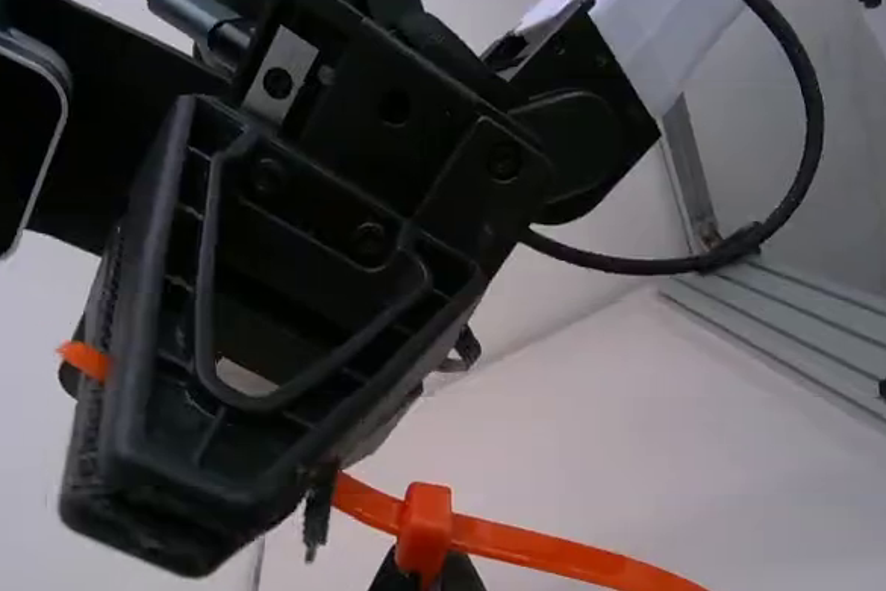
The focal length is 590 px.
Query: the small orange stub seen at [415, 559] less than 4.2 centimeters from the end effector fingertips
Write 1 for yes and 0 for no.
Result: 1
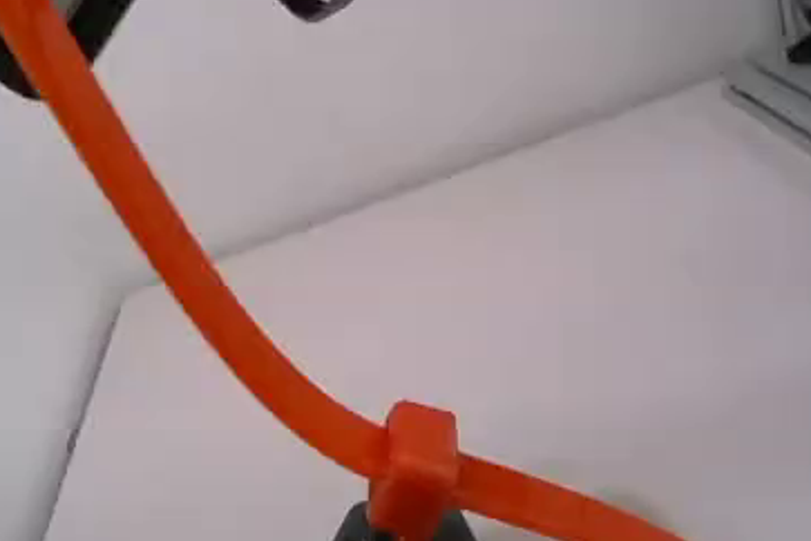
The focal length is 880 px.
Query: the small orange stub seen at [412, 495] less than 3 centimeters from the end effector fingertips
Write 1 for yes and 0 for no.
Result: 1
